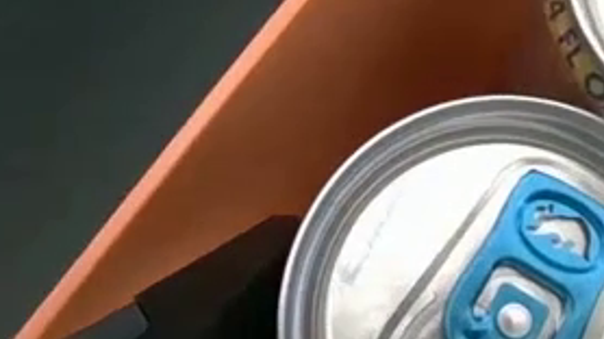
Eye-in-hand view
Operator: Next, the distance between the point at (x=146, y=294) and the point at (x=444, y=307). In cm, please. Round it. Tell me briefly.
Robot: Around 3 centimetres.
Operator: How far is it from the point at (x=33, y=103) over to the point at (x=531, y=277)? In cm, please. Round it. Answer in a sentence.
Robot: They're about 20 centimetres apart.
Operator: How far apart, point to point, are the point at (x=120, y=159) and the point at (x=79, y=220)? In cm, please. Round it. Tell me briefly.
Robot: Looks like 2 centimetres.
Operator: I want to know how far the point at (x=105, y=198) is from the camera. In cm, please. Round it. Tell me briefly.
Robot: About 23 centimetres.
Operator: Tell me which of the point at (x=79, y=220) and the point at (x=531, y=277) sits nearer to the lens. Answer in a sentence.
Robot: That's the point at (x=531, y=277).
